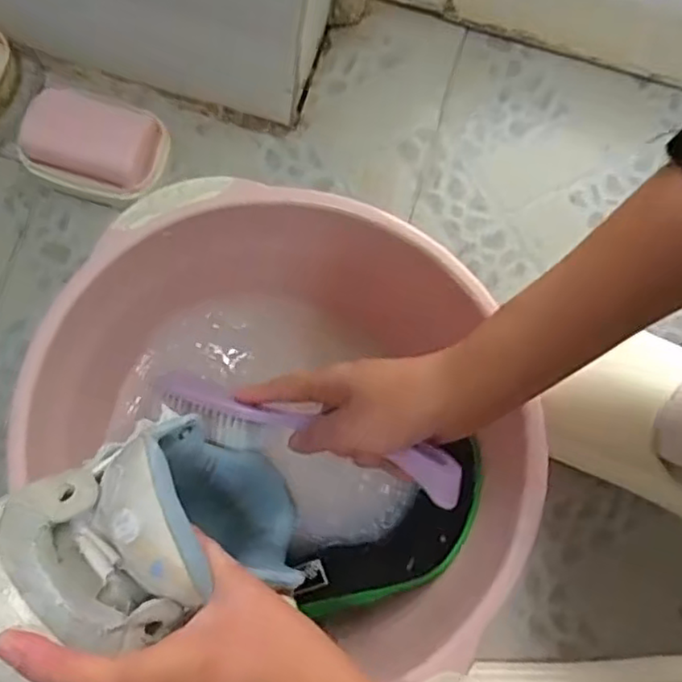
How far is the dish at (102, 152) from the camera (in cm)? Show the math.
Endpoints: (20, 125), (164, 168)
Physical size ≈ 12.4 cm
Apparent size = √((164 - 20)² + (168 - 125)²) = 150 px
Focal length ≈ 650 px
Distance from the camera = focal length × physical size / apparent size = 650 × 12.4 / 150 = 53.7 cm
